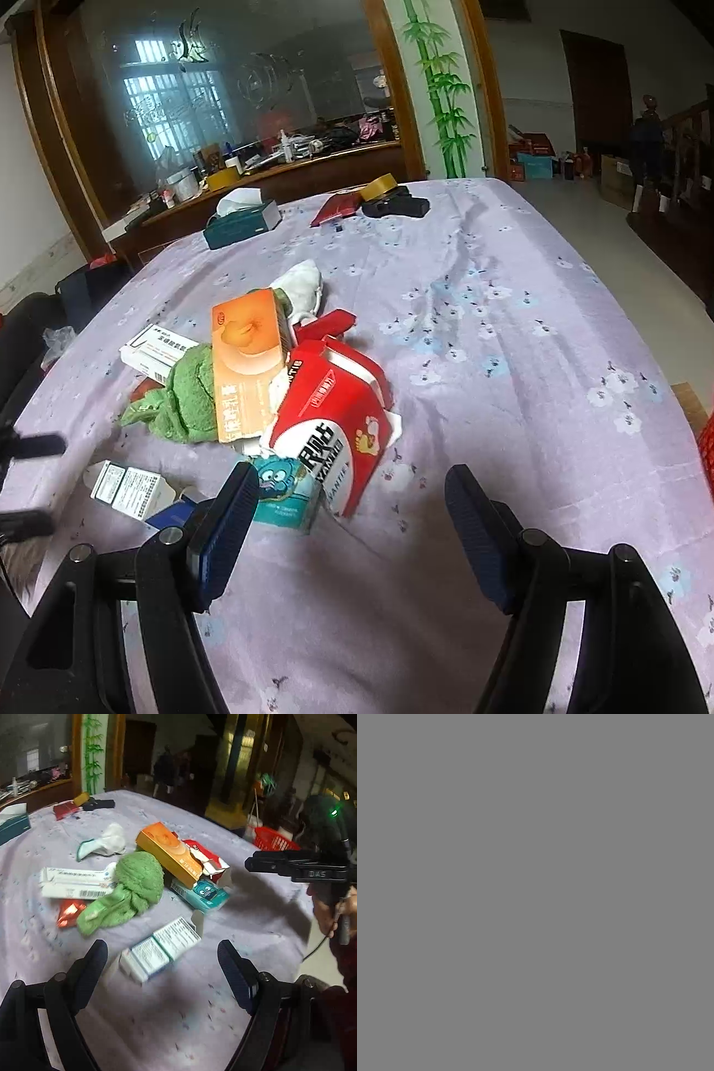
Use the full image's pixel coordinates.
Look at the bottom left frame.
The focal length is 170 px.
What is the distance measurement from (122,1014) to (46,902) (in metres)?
0.194

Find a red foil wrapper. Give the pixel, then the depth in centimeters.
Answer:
(69, 913), 17.0 centimeters

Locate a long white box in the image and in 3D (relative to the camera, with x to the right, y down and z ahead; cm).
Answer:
(73, 884), at (-12.7, -1.0, 17.7)

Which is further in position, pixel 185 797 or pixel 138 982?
pixel 185 797

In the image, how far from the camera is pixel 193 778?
280.9 centimetres

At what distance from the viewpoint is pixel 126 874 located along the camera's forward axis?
188mm

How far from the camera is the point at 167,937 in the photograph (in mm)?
162

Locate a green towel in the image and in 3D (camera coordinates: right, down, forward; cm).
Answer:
(134, 890), at (-5.0, -0.3, 18.8)

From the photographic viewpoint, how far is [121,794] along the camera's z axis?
62.0 cm

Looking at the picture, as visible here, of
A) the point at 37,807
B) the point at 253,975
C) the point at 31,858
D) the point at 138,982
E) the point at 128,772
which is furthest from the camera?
the point at 128,772

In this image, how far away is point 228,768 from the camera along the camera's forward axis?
5.153ft

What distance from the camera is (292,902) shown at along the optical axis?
0.283 m

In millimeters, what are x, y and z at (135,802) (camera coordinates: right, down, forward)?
(-152, -330, 543)

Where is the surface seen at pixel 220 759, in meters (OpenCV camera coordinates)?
(0.567, -1.635, 1.553)

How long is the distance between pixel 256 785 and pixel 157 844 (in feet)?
7.569

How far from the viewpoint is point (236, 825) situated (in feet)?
6.711

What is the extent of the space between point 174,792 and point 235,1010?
343.1cm

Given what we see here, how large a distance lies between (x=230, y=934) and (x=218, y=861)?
0.105 m

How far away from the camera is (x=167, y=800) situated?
9.022ft

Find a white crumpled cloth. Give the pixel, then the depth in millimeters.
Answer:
(106,843), 272 millimeters

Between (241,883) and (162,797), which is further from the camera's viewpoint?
(162,797)
